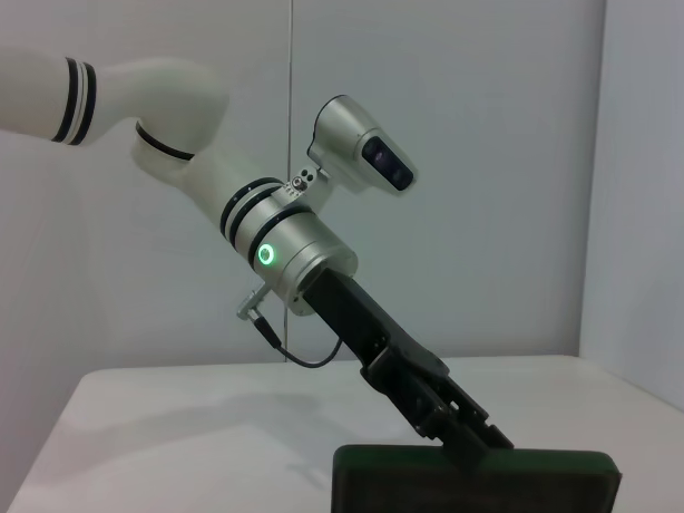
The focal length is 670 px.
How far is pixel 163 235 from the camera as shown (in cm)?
74.9

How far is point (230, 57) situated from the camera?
0.727 metres

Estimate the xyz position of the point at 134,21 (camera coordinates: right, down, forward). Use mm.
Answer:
(-213, -241, 701)

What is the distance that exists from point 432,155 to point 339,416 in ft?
1.080

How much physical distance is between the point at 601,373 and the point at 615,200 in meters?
0.211

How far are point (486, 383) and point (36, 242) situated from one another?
0.514m

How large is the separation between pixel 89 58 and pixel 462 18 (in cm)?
40.8

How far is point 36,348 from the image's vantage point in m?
0.743

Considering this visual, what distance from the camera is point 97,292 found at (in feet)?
2.446

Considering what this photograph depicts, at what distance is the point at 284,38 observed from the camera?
0.735 meters

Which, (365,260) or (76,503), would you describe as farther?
(365,260)

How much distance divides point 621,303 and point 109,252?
582mm

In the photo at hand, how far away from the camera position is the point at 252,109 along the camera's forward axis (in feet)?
2.437

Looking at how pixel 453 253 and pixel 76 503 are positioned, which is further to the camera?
pixel 453 253

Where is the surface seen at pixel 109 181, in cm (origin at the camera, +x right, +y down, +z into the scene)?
(-24.8, -8.0, 72.6)

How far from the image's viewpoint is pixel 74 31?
69.1cm

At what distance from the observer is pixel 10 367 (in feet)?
2.431

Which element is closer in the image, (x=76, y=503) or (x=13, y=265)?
(x=76, y=503)

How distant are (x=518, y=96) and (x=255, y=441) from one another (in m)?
0.502

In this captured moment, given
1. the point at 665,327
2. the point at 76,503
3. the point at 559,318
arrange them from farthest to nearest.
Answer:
1. the point at 559,318
2. the point at 665,327
3. the point at 76,503

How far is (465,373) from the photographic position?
797 mm

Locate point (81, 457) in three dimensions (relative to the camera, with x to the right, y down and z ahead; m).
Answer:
(-0.203, 0.157, 0.531)

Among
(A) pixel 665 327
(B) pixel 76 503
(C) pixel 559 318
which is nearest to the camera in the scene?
(B) pixel 76 503
